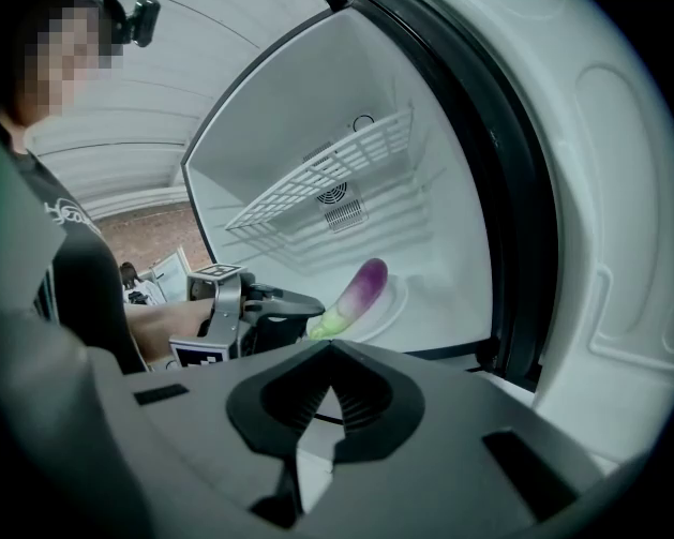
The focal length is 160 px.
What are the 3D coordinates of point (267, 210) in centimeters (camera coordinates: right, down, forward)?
(-12.6, -10.6, 27.0)

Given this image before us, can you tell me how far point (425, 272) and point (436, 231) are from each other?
8.0cm

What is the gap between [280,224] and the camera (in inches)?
14.72

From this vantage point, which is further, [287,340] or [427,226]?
[427,226]

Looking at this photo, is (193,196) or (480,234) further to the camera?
(193,196)

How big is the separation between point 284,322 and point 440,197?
0.800ft

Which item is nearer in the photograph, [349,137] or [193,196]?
[349,137]

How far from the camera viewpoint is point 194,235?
1.94 m

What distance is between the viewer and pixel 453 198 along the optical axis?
12.8 cm

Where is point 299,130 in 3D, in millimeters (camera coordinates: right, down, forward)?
(-71, -263, 244)

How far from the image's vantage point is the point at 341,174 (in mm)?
239

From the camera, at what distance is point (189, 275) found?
0.522ft

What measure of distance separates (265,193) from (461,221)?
23.7 centimetres

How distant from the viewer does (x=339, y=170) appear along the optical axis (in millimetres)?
223

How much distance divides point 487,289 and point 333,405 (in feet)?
0.69

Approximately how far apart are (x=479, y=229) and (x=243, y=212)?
29.3 cm

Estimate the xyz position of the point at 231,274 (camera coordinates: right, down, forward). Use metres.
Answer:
(-0.122, 0.007, 0.170)

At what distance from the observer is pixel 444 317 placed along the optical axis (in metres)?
0.17

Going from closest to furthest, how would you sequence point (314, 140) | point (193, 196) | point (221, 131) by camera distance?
1. point (221, 131)
2. point (193, 196)
3. point (314, 140)

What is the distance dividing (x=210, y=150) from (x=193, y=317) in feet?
0.88

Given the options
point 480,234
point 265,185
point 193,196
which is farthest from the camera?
point 265,185

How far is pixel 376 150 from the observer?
0.19m

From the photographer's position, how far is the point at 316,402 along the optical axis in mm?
91
